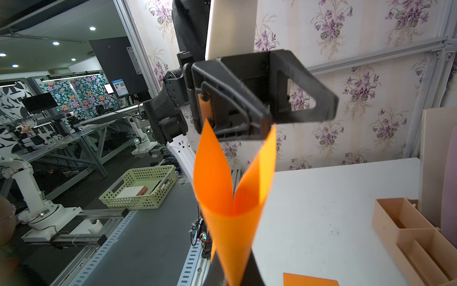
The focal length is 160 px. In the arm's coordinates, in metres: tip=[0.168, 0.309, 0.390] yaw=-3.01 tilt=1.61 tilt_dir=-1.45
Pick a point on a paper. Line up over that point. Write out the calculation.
Paper: at (227, 227)
Spot straight below the gripper: below the image
Error right in the image ≈ 0.008 m
Error up in the image ≈ -0.030 m (measured parallel to the ground, though from here the point appears above the landing spot)
Image right, in the arm's axes = (cos(yaw), sin(yaw)) = (cos(-3.01), sin(-3.01)) = (-0.991, -0.131)
Image up, in the arm's axes = (-sin(yaw), cos(yaw)) = (0.131, -0.991)
Move = error right * image right + error up * image up = 0.008 * (-0.991, -0.131) + (-0.030) * (0.131, -0.991) = (-0.012, 0.029) m
New position = tip + move = (0.168, 0.309) + (-0.012, 0.029) = (0.156, 0.338) m
Distance to move = sqrt((-0.012)^2 + 0.029^2) = 0.031 m
Already lined up (within 0.02 m)? 0.031 >= 0.02, so no
